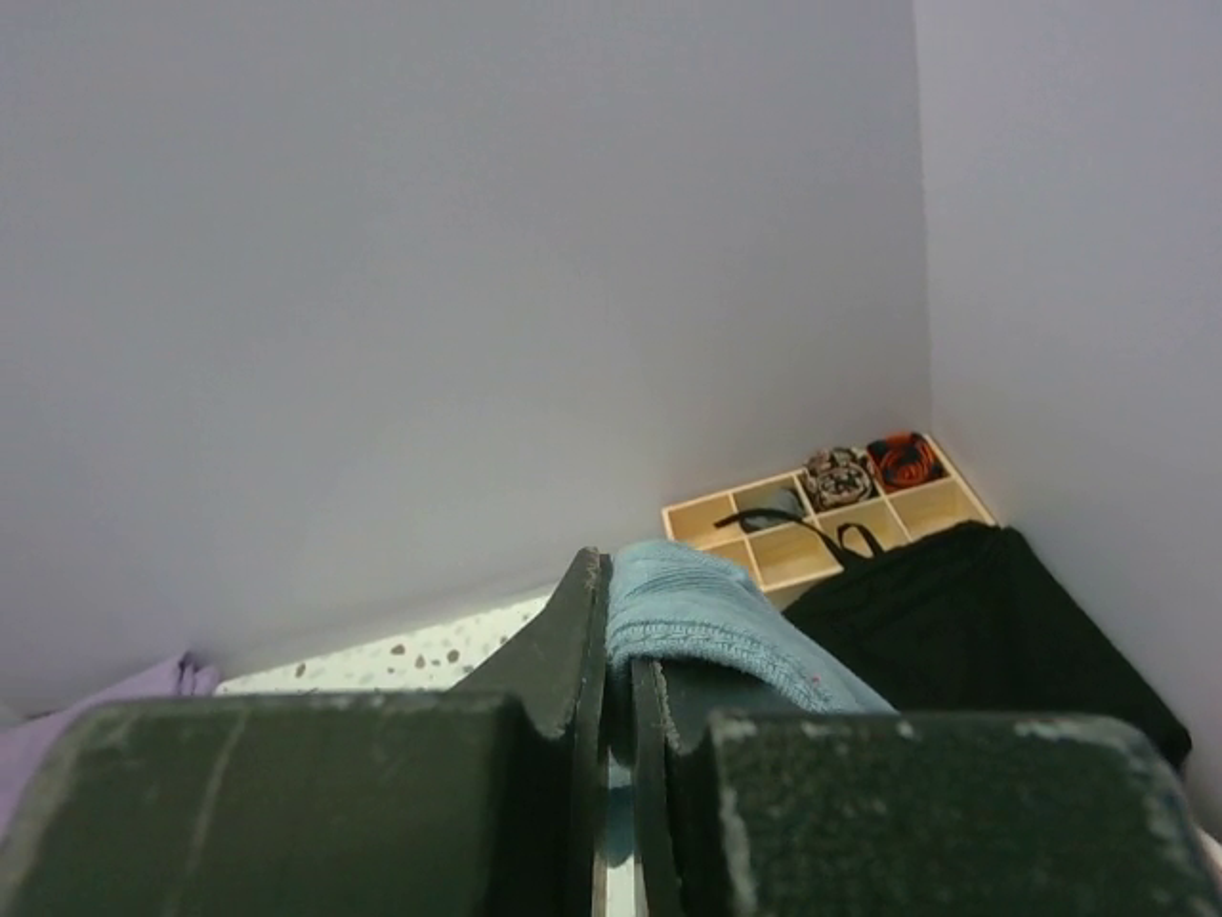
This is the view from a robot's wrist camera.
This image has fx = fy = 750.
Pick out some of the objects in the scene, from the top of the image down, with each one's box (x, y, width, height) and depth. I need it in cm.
- rolled orange black fabric: [867, 432, 80, 61]; 81.1 cm
- wooden compartment box: [663, 439, 332, 170]; 75.8 cm
- rolled patterned fabric: [802, 447, 76, 65]; 81.0 cm
- black cloth bag: [785, 522, 406, 246]; 62.9 cm

